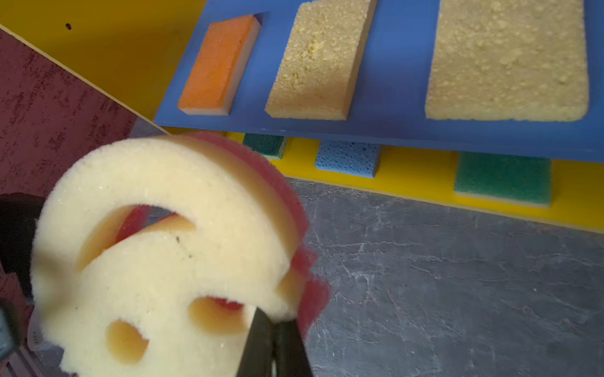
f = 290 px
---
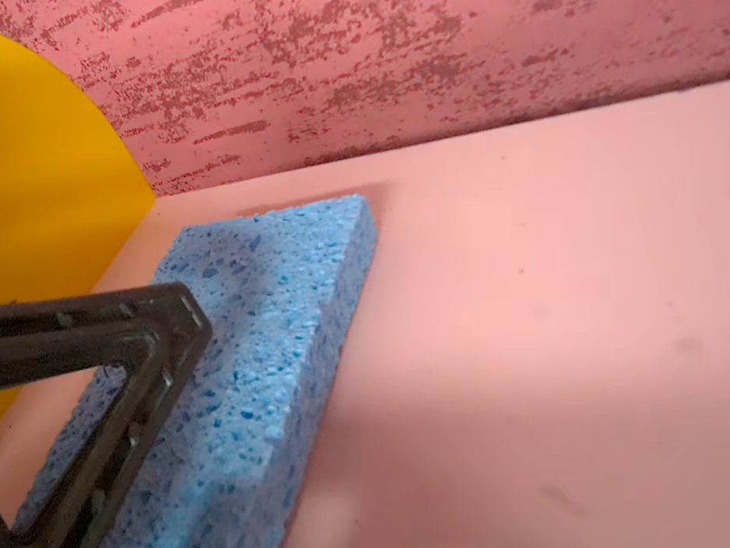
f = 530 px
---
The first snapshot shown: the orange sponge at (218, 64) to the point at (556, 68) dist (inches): 11
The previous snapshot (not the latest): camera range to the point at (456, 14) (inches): 8
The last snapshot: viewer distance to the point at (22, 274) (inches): 8
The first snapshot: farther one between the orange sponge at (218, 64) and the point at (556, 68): orange sponge at (218, 64)
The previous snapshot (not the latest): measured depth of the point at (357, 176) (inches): 14
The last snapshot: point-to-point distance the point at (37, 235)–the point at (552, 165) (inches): 8
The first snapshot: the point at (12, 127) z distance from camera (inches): 19
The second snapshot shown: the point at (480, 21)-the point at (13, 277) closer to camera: point at (13, 277)
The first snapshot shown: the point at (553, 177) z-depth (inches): 11
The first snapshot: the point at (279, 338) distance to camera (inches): 3
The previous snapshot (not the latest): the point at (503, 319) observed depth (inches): 11
